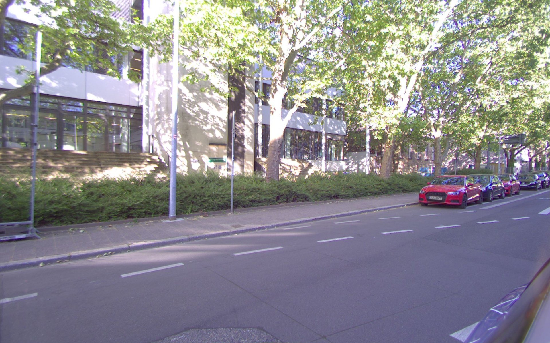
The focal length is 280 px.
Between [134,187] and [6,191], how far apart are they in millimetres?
2821

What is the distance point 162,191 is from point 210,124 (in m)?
9.81

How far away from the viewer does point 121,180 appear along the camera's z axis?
8.87 m

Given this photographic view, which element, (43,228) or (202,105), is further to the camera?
(202,105)

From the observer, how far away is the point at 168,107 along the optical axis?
16515 millimetres

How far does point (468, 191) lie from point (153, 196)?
12.7m

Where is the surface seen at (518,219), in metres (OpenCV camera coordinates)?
(7.73, 1.54, 8.89)

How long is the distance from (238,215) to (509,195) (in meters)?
18.7

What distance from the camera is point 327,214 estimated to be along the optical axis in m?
9.64

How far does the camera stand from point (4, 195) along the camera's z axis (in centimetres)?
641

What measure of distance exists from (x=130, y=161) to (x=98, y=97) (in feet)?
21.0

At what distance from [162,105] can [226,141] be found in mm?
4352

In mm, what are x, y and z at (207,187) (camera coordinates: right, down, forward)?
(-2192, 624, 9753)

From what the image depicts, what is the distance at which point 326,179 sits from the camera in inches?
530

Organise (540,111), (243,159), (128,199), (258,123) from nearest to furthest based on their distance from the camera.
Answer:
(128,199) < (243,159) < (258,123) < (540,111)

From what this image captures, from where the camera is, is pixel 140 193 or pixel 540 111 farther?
pixel 540 111

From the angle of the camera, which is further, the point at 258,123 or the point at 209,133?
the point at 258,123

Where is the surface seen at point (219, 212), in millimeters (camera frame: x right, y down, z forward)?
(-1650, 1359, 9121)

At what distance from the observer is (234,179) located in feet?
37.6

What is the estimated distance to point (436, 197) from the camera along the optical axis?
1246 centimetres

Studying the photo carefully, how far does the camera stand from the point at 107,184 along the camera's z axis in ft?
26.8

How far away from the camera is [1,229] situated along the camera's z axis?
546 centimetres

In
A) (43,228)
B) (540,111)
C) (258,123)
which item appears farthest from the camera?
(540,111)
